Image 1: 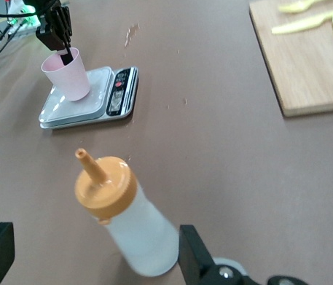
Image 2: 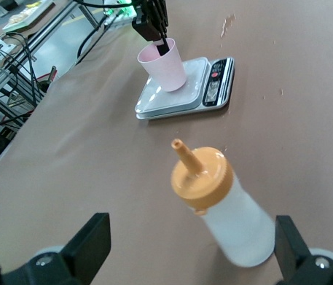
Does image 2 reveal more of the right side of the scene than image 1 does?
No.

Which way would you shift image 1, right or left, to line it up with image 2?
Right.

